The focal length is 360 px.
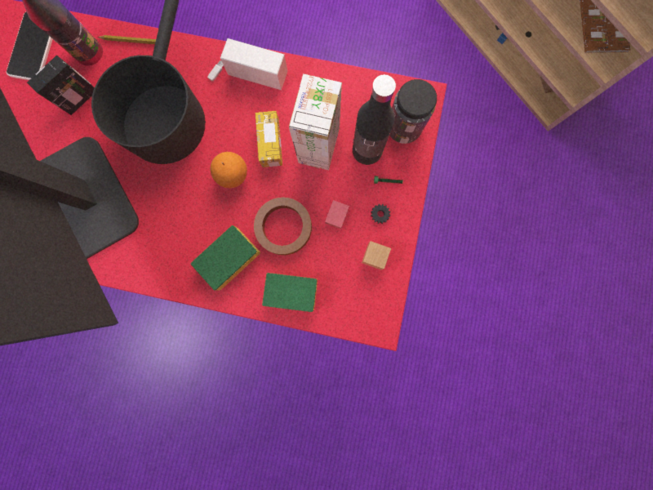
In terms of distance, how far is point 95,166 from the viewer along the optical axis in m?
0.706

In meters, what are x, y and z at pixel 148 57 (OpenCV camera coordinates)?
(-0.315, -0.333, 0.641)

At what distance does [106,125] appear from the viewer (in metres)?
0.657

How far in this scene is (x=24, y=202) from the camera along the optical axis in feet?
1.792

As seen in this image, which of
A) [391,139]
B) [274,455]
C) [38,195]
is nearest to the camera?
[38,195]

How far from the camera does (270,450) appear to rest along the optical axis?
1.380 meters

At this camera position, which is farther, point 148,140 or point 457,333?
point 457,333

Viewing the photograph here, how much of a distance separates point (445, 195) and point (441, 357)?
64.6 cm

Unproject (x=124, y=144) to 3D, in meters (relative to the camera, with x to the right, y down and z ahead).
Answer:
(-0.347, -0.172, 0.621)

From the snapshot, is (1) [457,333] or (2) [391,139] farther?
(1) [457,333]

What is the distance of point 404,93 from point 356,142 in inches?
4.39

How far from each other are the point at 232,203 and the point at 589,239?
1.452 m

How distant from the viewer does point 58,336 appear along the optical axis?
144.0cm

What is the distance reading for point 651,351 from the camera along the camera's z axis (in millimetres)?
1400

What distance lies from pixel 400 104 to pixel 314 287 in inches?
13.59

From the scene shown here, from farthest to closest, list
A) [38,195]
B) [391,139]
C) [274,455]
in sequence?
[274,455]
[391,139]
[38,195]

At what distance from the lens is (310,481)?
1.365 m

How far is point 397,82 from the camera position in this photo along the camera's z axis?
0.727 meters

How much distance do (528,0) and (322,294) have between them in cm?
127.1

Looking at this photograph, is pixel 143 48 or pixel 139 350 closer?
pixel 143 48

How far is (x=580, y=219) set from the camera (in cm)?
146.3

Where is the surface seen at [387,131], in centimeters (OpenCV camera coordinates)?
(9.6, -17.9, 57.1)

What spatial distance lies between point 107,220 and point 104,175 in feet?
0.288
